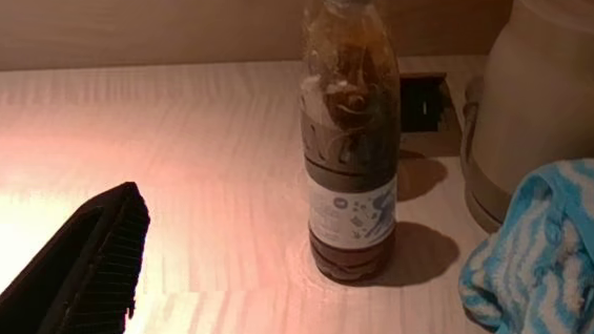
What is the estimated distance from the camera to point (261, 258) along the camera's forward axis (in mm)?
537

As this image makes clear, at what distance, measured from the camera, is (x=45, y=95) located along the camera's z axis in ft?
2.42

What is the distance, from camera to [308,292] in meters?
0.51

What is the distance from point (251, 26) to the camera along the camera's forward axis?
0.74 m

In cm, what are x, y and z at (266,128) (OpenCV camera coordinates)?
(-2.9, -3.6, 67.0)

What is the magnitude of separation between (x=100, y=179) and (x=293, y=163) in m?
0.17

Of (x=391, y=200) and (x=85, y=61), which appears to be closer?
(x=391, y=200)

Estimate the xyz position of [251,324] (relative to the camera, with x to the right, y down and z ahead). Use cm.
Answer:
(-3.3, 11.4, 48.8)

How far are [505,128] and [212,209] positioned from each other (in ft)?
0.82

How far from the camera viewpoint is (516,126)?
0.48 m

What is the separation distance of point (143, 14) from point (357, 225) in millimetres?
383

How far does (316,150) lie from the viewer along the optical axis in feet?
1.46

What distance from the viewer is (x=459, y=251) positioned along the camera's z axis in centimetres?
52.9

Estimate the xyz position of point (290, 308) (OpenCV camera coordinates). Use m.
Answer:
(-0.005, 0.105, 0.496)

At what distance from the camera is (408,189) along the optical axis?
1.941 ft

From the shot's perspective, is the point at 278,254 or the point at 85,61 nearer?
the point at 278,254

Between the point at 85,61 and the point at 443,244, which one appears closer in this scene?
the point at 443,244

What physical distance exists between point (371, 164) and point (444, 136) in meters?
0.23

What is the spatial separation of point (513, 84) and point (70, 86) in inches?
18.78

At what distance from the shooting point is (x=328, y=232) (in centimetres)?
48.1

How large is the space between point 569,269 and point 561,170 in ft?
0.21
